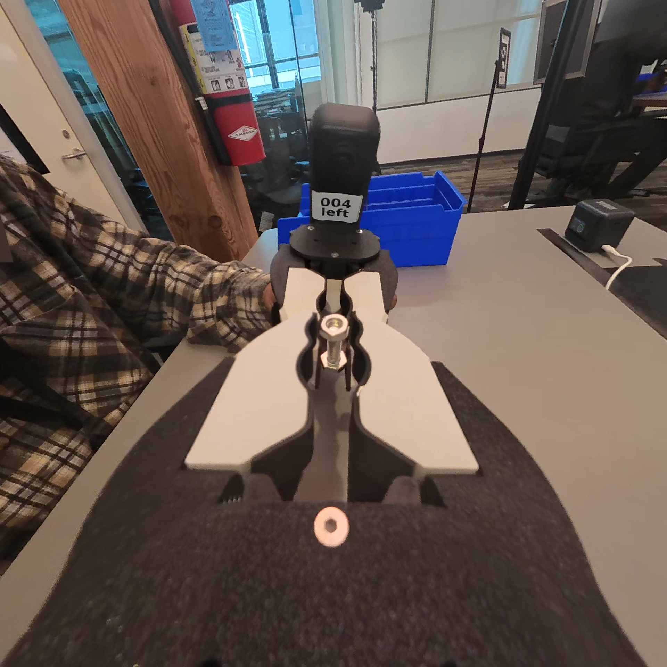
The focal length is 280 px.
the spot at (428, 312) camera range	0.4 m
the spot at (388, 145) distance to camera	4.3 m
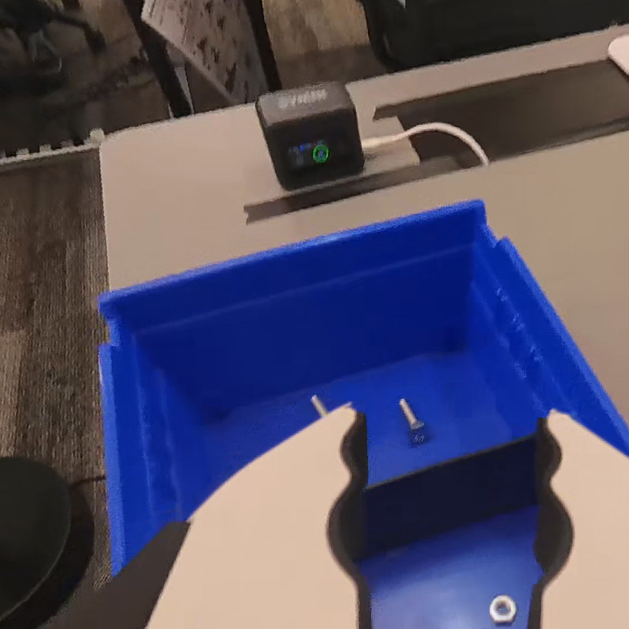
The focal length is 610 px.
the spot at (202, 180) camera range	0.6 m
the spot at (159, 101) distance to camera	2.4 m
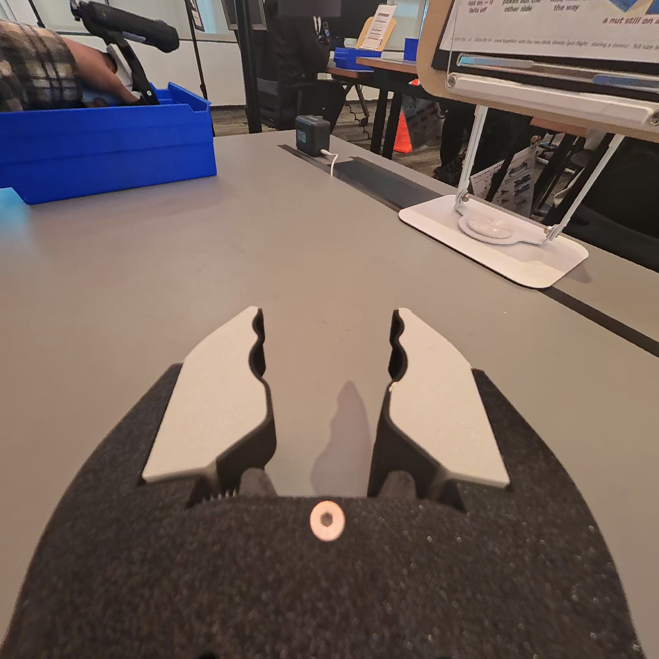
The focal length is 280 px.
the spot at (180, 57) camera range	3.7 m
the spot at (383, 45) distance to camera	2.2 m
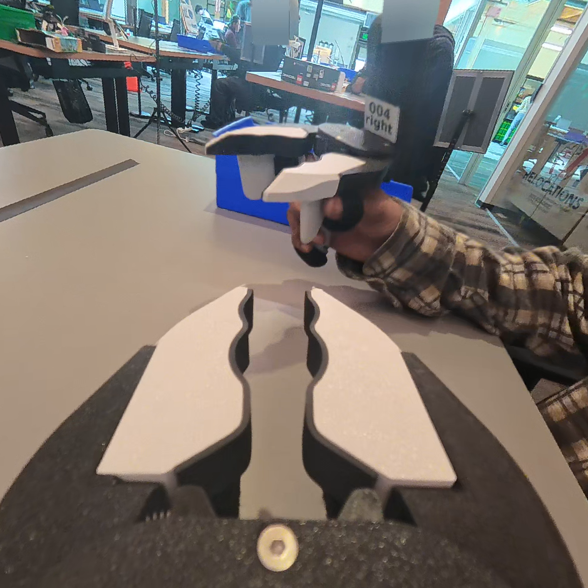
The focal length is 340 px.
the spot at (381, 341) camera range	0.1 m
the spot at (117, 263) distance to camera	0.4 m
